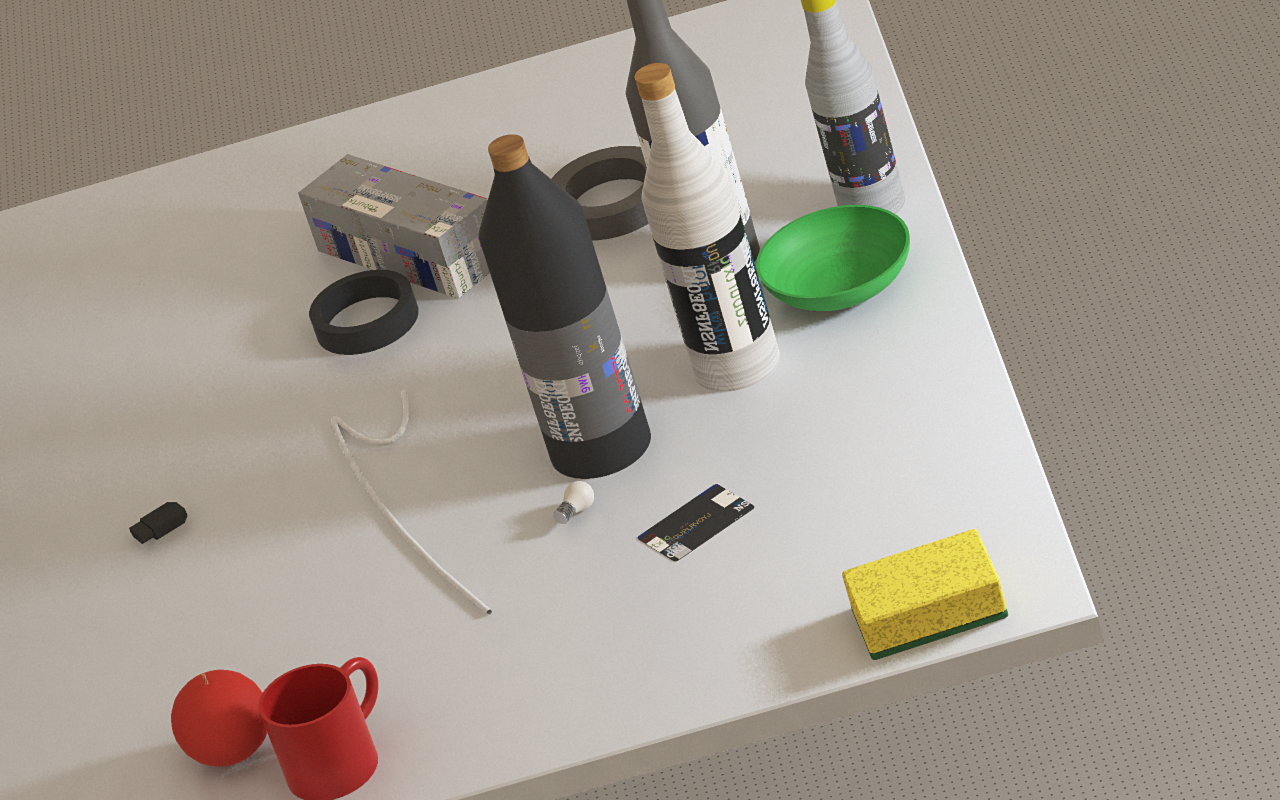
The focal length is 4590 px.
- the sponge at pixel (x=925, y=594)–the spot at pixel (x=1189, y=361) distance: 1.8 meters.
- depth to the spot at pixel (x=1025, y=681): 4.9 meters.
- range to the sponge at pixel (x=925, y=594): 3.5 meters.
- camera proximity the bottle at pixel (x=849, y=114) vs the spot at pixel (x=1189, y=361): The bottle at pixel (x=849, y=114).
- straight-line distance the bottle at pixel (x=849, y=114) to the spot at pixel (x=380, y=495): 0.5 meters.
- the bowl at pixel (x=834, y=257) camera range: 4.0 meters.
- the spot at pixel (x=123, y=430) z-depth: 4.1 meters.
